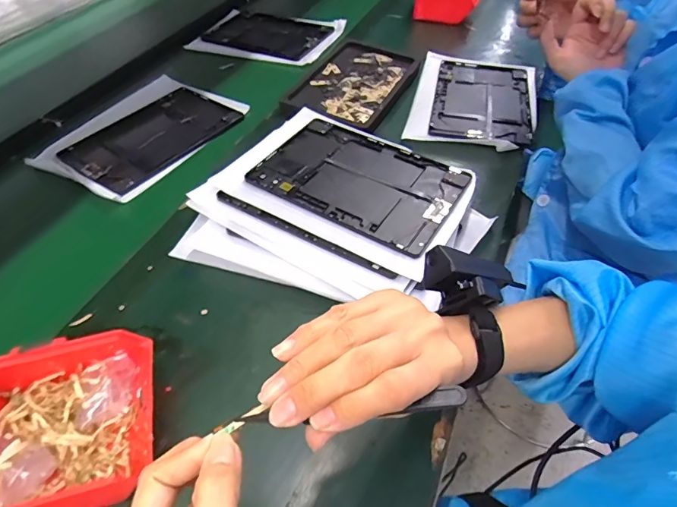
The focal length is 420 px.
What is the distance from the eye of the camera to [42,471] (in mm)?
332

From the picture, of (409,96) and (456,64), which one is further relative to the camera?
(456,64)

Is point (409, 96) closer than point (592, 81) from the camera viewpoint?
No

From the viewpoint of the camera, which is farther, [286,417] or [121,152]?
[121,152]

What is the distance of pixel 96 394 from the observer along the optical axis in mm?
355

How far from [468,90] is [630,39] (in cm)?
22.9

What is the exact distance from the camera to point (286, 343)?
0.22m

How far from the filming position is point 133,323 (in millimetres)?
438

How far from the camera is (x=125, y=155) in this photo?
2.086ft

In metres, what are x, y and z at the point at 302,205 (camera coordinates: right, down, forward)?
(-0.041, -0.055, 0.487)

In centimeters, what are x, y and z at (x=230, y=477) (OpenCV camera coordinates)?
(-4.8, 10.0, 19.1)

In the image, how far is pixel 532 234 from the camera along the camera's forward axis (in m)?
0.66

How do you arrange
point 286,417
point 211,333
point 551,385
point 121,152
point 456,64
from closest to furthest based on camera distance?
1. point 286,417
2. point 551,385
3. point 211,333
4. point 121,152
5. point 456,64

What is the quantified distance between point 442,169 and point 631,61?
29.8 cm

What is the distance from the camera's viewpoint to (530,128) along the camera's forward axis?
648 mm

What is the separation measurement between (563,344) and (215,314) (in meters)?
0.33

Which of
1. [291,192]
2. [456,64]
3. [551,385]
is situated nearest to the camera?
[551,385]

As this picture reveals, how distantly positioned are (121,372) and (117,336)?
3.8 cm

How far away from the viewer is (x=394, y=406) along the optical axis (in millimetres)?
187

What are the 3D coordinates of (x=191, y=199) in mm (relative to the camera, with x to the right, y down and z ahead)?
(-171, -64, 502)

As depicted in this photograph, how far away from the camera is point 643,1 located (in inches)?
24.05

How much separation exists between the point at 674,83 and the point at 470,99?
0.941 feet

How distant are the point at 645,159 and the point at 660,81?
0.10 meters
